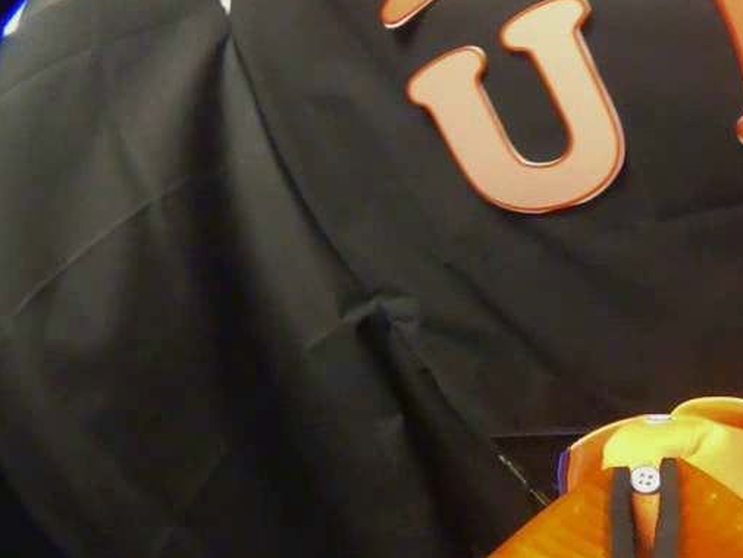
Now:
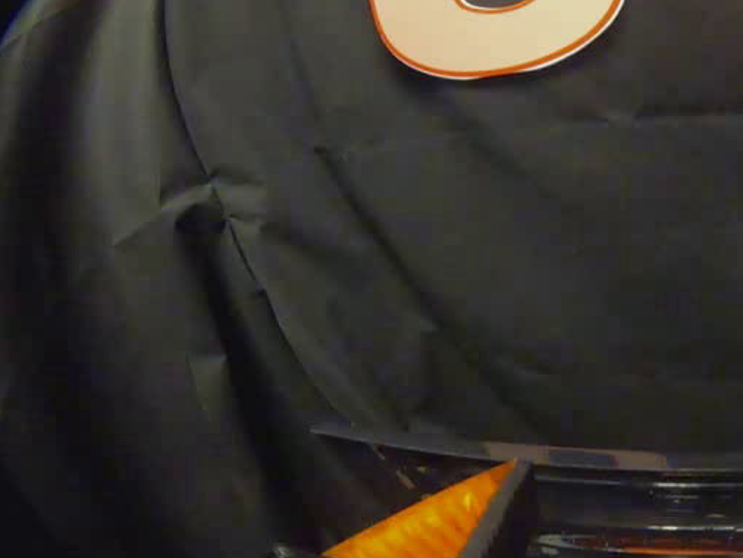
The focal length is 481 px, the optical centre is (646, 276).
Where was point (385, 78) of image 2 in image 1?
[484, 213]
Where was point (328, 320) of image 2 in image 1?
[477, 382]
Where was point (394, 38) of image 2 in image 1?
[485, 189]
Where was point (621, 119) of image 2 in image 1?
[648, 225]
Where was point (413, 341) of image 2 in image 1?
[544, 390]
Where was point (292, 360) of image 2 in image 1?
[453, 414]
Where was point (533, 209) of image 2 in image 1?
[609, 290]
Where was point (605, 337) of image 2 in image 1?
[680, 370]
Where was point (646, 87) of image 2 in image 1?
[657, 202]
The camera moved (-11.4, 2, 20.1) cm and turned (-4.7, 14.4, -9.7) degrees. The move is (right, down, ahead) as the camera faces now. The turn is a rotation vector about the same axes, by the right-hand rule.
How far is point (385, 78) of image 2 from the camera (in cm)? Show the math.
In image 1: (484, 213)
Lens distortion: too large to triangulate
Estimated depth ~ 41.1 cm
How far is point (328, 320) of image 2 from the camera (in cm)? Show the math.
In image 1: (477, 382)
Lens distortion: too large to triangulate
Estimated depth ~ 56.0 cm
